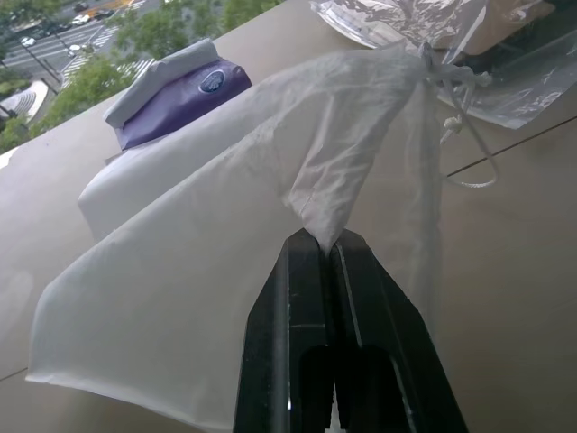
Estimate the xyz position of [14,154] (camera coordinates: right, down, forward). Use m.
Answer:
(-0.420, -0.096, 0.540)

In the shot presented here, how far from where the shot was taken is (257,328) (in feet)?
0.213

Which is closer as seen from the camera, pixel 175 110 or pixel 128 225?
pixel 128 225

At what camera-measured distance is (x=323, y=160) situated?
99 millimetres

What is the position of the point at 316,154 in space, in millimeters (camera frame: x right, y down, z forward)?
(8, -18, 103)

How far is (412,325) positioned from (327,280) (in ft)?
0.060

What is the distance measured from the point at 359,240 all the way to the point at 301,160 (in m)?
0.043

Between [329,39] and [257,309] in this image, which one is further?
[329,39]

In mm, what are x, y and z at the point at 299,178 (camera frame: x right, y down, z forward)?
(3, -11, 104)

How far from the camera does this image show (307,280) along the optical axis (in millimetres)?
70

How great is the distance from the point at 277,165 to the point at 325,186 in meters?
0.035

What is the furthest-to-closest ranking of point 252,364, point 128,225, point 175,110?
point 175,110
point 128,225
point 252,364

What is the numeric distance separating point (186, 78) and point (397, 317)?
1.299ft

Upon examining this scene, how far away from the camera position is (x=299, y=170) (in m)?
0.111

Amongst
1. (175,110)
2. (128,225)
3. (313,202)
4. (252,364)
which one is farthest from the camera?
(175,110)

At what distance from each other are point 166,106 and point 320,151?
0.319 m

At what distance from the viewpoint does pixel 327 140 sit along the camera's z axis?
0.104m

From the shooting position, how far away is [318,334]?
6.1 centimetres

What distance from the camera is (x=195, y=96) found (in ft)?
1.173

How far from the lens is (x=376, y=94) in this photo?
0.115 meters

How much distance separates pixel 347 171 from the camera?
0.094 m

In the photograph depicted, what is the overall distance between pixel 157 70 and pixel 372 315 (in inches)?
16.58
